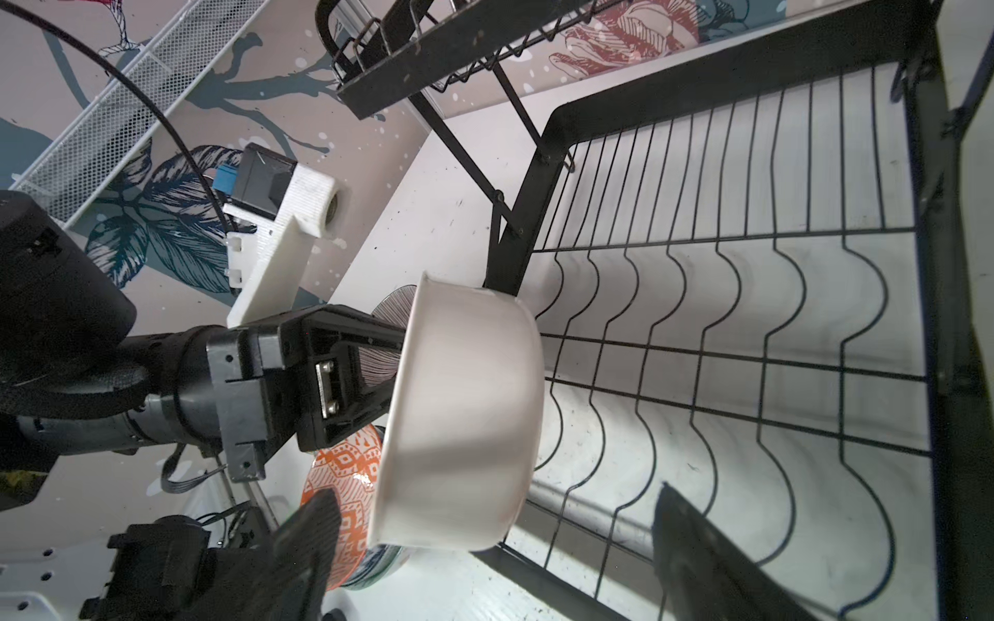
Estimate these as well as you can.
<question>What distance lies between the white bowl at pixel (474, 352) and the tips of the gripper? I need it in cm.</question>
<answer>around 4.5 centimetres</answer>
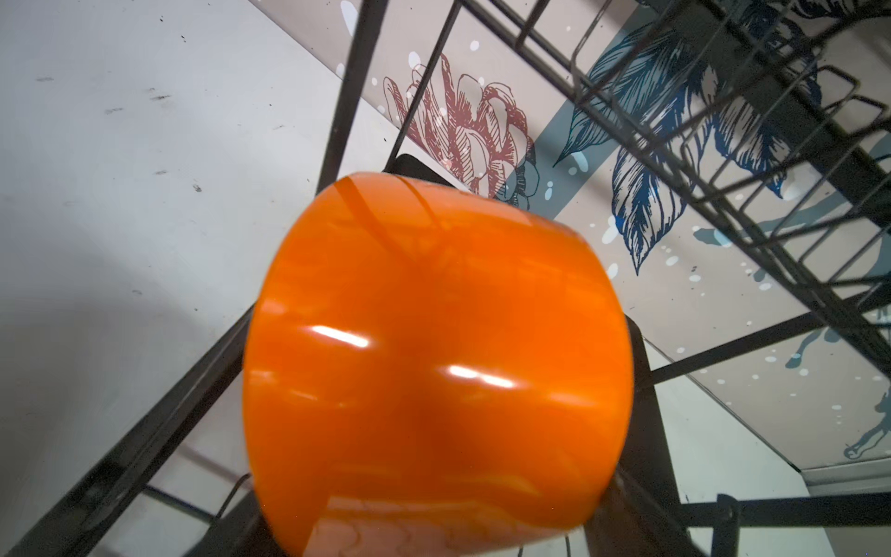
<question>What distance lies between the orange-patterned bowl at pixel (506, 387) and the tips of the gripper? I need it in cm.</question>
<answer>around 4.8 centimetres</answer>
